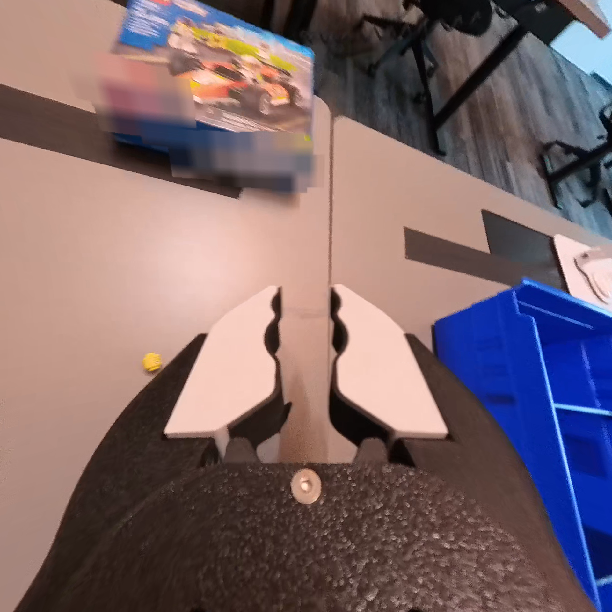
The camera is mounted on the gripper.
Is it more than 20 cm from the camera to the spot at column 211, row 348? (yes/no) No
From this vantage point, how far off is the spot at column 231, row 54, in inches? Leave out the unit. 8.8
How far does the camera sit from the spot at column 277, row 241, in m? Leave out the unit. 0.245
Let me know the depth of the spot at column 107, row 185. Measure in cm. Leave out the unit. 20.1
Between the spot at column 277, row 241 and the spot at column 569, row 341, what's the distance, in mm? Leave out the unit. 384
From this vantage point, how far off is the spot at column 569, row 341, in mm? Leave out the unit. 324
